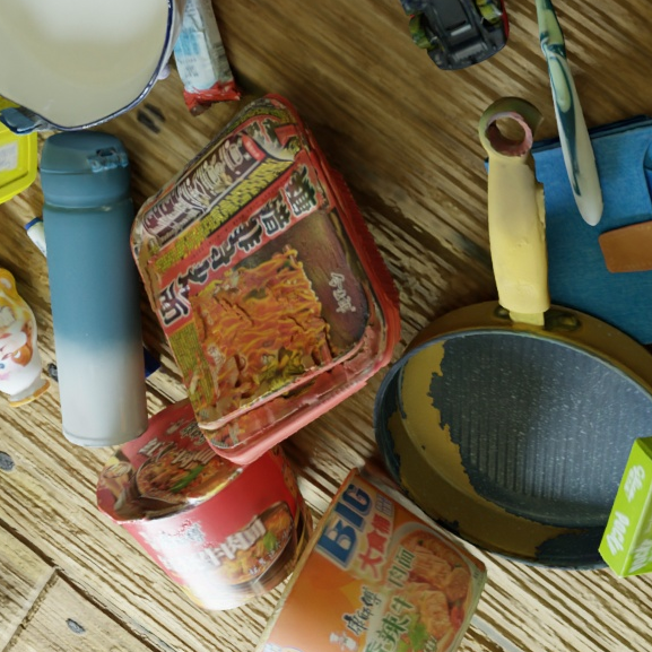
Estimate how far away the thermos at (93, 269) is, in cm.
73.1
